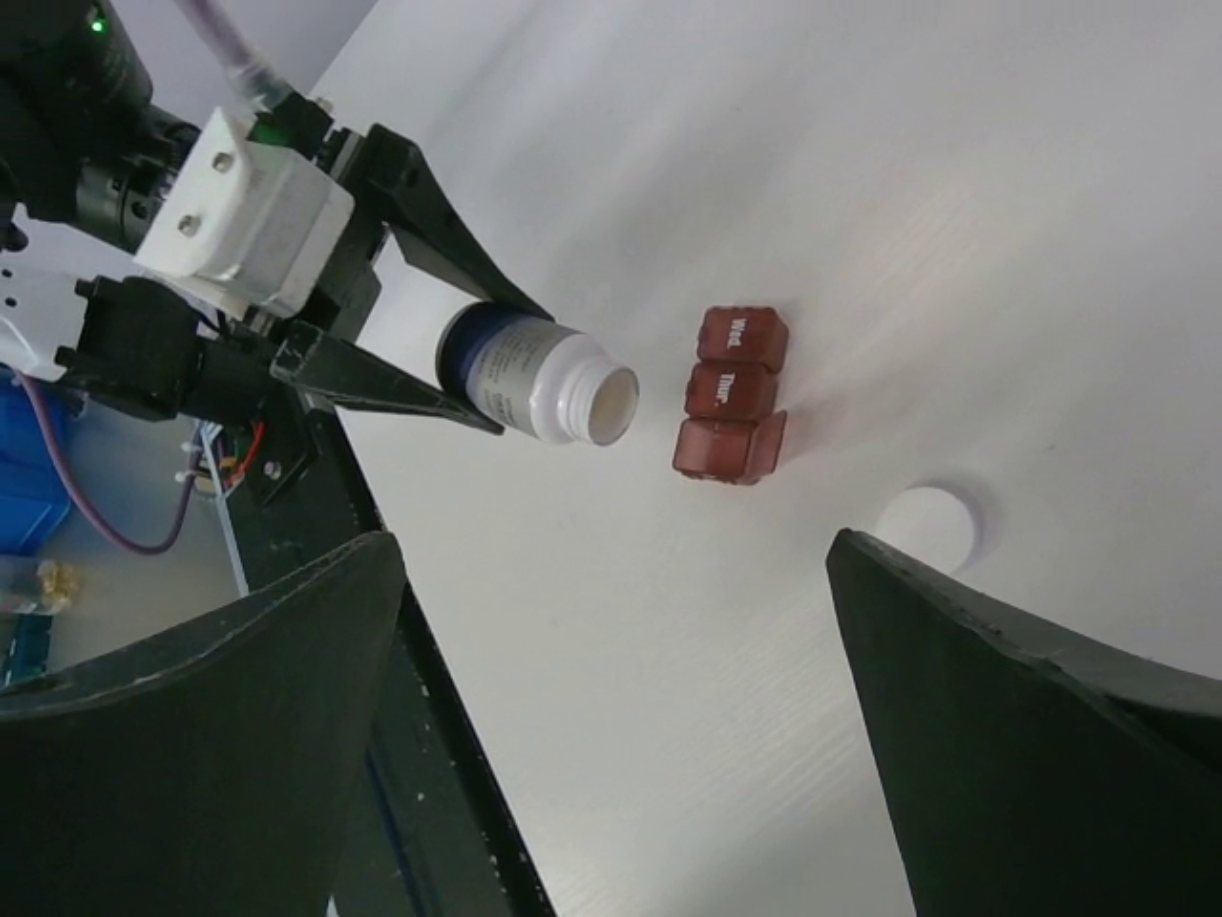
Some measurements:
Between the dark red pill box located at [736, 333] and the bottle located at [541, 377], the tinier object in reality is the dark red pill box.
The dark red pill box located at [736, 333] sits, compared with the bottle, to the right in the photo.
